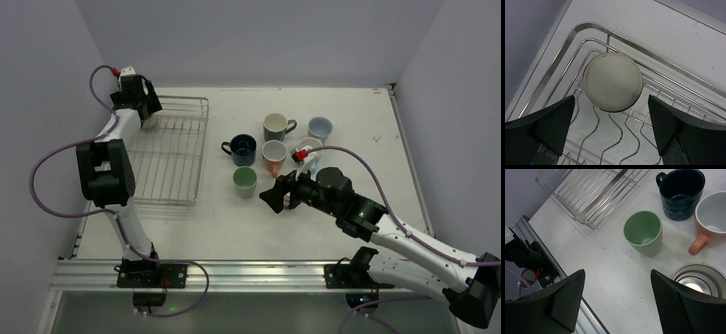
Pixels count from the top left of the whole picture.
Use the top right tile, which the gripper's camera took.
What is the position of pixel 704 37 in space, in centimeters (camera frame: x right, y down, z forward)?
(17.4, -9.3, 26.8)

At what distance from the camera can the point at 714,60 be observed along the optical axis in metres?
0.265

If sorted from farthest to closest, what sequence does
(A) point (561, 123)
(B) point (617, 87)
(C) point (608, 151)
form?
(C) point (608, 151)
(B) point (617, 87)
(A) point (561, 123)

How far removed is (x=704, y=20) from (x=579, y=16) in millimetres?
255

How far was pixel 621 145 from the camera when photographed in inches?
9.80

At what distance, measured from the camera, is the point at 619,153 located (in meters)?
0.248

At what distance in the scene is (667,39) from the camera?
265mm

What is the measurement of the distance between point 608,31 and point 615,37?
0.45 inches

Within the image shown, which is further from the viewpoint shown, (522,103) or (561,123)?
(522,103)

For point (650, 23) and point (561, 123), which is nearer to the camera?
point (561, 123)

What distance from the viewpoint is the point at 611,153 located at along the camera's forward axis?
247 millimetres

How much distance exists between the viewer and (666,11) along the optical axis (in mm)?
270

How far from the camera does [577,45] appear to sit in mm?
260

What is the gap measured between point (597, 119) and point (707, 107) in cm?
21.3

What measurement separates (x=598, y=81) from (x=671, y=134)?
8.6 cm

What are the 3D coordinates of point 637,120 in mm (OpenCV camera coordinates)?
(36, 69, 251)

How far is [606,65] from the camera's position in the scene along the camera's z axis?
0.469 ft
